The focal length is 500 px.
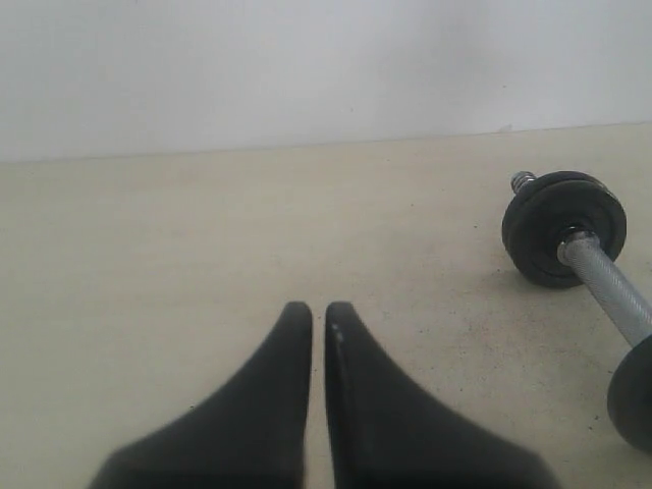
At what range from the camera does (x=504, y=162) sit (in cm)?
61.8

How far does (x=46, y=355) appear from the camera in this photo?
38.1cm

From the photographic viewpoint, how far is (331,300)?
0.416m

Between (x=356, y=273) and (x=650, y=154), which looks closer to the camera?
(x=356, y=273)

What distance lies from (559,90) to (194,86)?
0.469 meters

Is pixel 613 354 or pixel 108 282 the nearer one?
pixel 613 354

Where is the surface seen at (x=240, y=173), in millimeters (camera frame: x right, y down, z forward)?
(-104, -60, 626)

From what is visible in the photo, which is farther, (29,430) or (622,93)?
(622,93)

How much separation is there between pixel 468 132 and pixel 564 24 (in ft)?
0.550

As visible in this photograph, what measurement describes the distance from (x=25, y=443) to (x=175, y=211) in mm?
281

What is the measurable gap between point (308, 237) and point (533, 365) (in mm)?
232

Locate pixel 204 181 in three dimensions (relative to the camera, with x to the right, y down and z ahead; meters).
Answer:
(-0.146, -0.049, 0.612)

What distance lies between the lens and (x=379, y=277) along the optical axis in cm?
43.6

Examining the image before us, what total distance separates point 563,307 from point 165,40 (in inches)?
19.83

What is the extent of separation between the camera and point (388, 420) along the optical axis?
0.236ft

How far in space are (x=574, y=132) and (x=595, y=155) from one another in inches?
2.80

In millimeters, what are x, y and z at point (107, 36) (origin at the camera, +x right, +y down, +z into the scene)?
(-248, -213, 580)

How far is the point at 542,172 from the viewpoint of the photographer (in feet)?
1.929

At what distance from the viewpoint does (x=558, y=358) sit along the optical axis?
1.160 ft

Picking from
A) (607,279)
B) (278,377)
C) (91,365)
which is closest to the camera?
(278,377)

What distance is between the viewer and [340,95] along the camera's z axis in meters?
0.645

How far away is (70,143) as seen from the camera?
0.649m

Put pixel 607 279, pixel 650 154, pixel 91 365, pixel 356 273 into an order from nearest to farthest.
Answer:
pixel 607 279 < pixel 91 365 < pixel 356 273 < pixel 650 154
